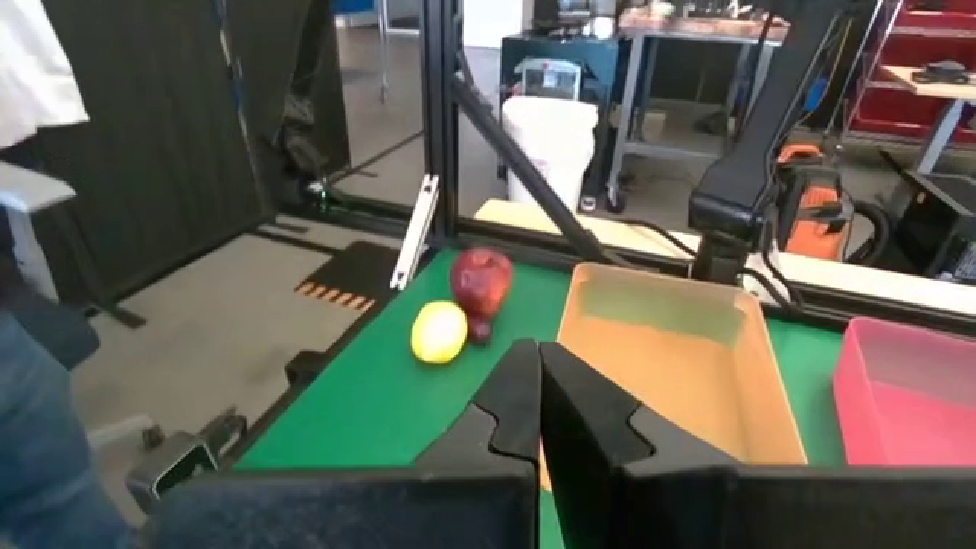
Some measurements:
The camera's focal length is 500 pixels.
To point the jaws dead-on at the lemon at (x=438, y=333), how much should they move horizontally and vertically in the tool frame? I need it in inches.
left by 2.4in / down by 6.3in
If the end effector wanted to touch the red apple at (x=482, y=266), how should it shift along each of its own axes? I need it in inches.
left by 0.8in / down by 4.5in / forward by 15.5in
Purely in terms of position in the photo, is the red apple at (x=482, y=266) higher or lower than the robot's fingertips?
higher
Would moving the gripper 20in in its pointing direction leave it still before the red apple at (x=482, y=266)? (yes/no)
no
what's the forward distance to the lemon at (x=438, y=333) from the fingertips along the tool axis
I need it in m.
about 0.330m
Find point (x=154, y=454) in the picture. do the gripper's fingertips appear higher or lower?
higher
